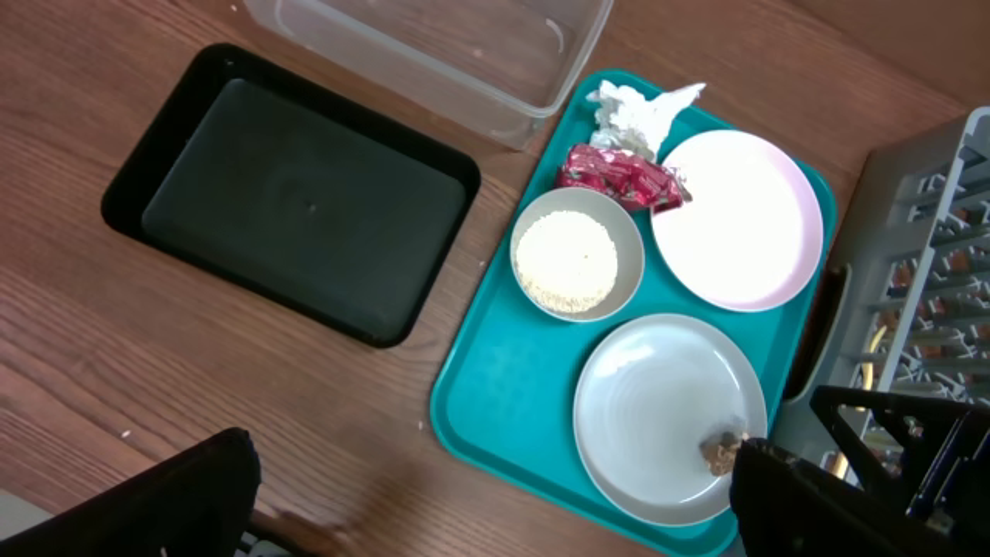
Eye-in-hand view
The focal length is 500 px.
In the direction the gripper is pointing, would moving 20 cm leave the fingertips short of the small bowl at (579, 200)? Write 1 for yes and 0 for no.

1

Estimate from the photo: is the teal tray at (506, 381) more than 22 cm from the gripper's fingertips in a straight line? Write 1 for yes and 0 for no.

1

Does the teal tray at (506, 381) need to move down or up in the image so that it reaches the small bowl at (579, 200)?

Up.

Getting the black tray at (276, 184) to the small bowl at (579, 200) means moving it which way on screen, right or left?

Right.

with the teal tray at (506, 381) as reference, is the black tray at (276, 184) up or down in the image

Up.

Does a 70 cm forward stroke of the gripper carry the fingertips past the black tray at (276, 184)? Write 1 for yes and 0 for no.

1

